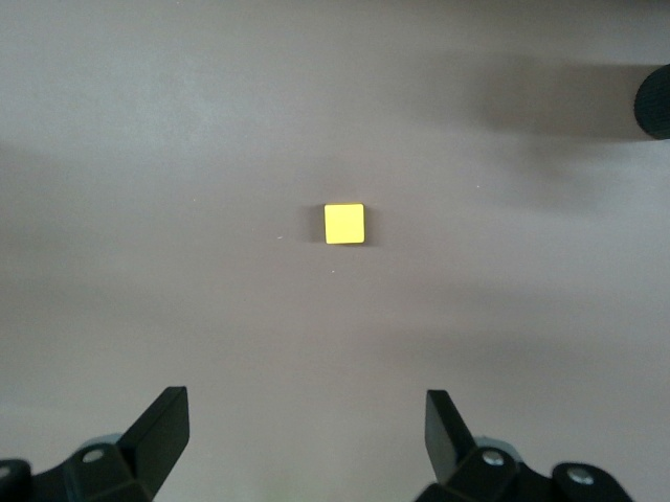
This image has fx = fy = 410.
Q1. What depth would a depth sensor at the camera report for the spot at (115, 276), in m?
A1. 0.591 meters.

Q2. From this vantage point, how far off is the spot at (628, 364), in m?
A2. 0.602 meters.

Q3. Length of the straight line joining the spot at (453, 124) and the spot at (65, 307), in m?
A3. 0.622 meters.

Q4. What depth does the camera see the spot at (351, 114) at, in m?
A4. 0.544 meters.

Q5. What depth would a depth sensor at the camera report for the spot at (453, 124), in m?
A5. 0.544 meters.

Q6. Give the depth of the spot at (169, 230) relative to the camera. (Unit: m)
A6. 0.577 meters.

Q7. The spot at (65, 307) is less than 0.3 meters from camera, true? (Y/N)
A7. N.

